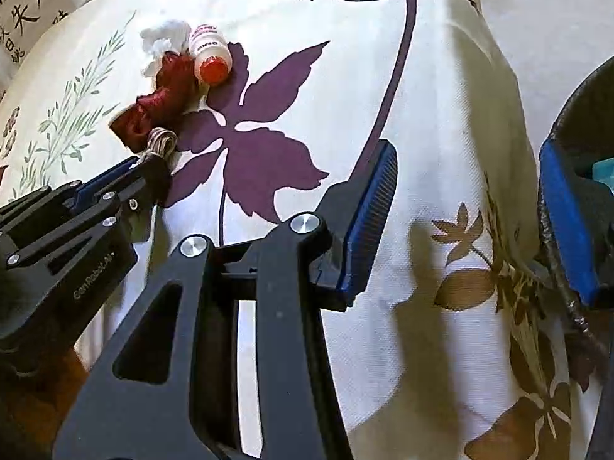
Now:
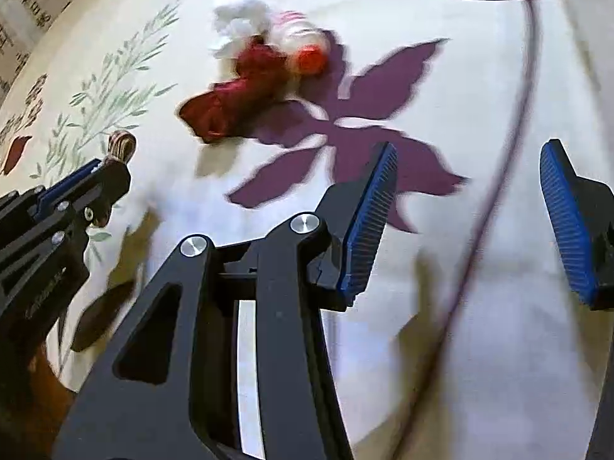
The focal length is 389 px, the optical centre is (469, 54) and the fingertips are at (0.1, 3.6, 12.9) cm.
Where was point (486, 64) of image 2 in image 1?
[361, 63]
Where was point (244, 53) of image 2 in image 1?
[161, 69]
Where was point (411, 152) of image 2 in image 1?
[288, 150]
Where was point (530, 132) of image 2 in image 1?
[391, 125]
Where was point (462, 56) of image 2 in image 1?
[341, 56]
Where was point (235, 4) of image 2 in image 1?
[157, 26]
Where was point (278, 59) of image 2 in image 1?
[188, 72]
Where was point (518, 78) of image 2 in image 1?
[389, 74]
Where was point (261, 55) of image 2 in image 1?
[173, 69]
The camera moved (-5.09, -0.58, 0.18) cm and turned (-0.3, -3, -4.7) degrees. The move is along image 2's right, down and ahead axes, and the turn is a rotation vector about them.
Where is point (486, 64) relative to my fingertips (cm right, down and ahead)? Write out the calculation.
Same point in image 1: (361, 63)
Lens distortion: small
Corrected for the turn = (361, 63) rotated by (0.3, 3, 4.7) degrees = (382, 53)
Parallax in x = 382 - 486 = -104 px
Pixels from centre = 382 - 469 = -87 px
Depth = (focal length * move right - pixels from centre * move ahead) / parallax = (389 * (-5.09) - (-87) * 0.18) / (-104) = (-1980.01 - (-15.66)) / (-104) = -1964.35 / (-104) = 18.9 cm
Right of the camera = (x - centre x) * depth / focal length = (486 - 469) * 18.9 / 389 = 0.8 cm
Down from the camera = (y - centre y) * depth / focal length = (64 - 54) * 18.9 / 389 = 0.5 cm
Offset = (right, down, depth) - fingertips = (0.8, 0.5, 18.9) - (0.1, 3.6, 12.9) = (0.7, -3.1, 6.0) cm
Between the fingers? no
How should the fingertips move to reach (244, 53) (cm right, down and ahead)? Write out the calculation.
Same point in image 1: (161, 69)
Lens distortion: too large to triangulate
Depth by eye: about 17.7 cm
Right of the camera: about -11.7 cm
Down from the camera: about 0.0 cm
Offset = (right, down, depth) - fingertips = (-11.7, 0.0, 17.7) - (0.1, 3.6, 12.9) = (-11.8, -3.6, 4.8) cm
Between the fingers? no
